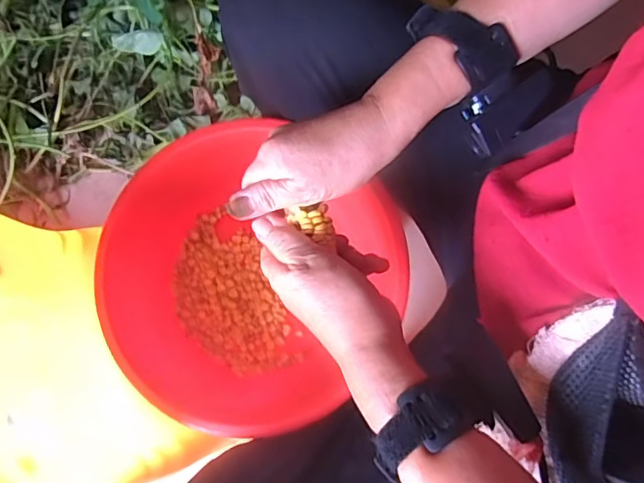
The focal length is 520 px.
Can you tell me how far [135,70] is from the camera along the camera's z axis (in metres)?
0.88

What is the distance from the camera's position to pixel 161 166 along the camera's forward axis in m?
0.49

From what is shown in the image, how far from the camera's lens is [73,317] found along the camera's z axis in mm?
478

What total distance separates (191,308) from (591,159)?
40.1 cm

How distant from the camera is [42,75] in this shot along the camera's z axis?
0.84 meters

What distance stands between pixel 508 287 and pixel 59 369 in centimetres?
36.2

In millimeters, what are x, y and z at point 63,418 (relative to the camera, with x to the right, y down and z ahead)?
(-200, 137, 402)

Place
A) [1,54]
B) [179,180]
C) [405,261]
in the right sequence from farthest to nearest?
1. [1,54]
2. [179,180]
3. [405,261]

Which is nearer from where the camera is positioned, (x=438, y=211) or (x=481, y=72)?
(x=481, y=72)

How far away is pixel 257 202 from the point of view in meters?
0.36

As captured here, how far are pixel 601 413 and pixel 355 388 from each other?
0.444 feet

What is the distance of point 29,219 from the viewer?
802 mm

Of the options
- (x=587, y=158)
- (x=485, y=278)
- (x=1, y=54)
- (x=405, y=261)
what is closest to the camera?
(x=587, y=158)

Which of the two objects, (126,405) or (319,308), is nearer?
(319,308)

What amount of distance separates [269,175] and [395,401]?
168 mm

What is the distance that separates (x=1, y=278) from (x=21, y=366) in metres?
0.07

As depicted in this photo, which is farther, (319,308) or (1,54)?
(1,54)

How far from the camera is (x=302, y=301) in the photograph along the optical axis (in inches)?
13.31

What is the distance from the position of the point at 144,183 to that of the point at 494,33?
0.33m

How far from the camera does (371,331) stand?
320 mm

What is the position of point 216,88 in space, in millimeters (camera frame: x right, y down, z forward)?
(-171, -248, 841)

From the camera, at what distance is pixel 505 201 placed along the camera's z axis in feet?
1.16

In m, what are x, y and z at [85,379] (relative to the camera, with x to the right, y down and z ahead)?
(-0.207, 0.121, 0.455)
